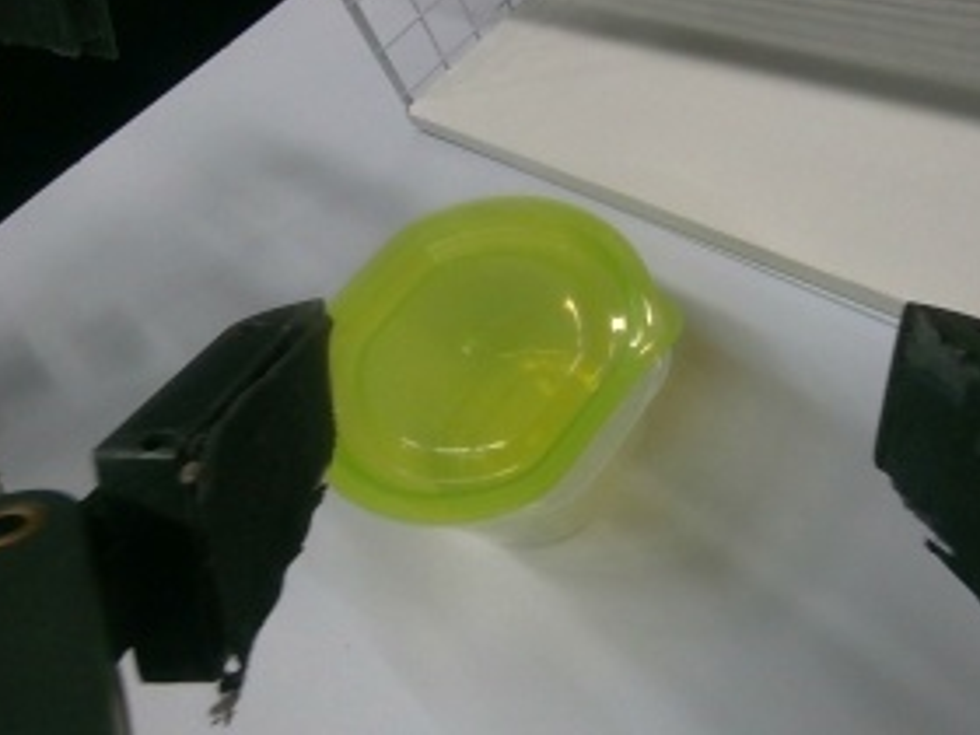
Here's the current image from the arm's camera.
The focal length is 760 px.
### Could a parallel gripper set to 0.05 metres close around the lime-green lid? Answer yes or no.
no

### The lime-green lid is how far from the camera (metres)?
0.218 metres

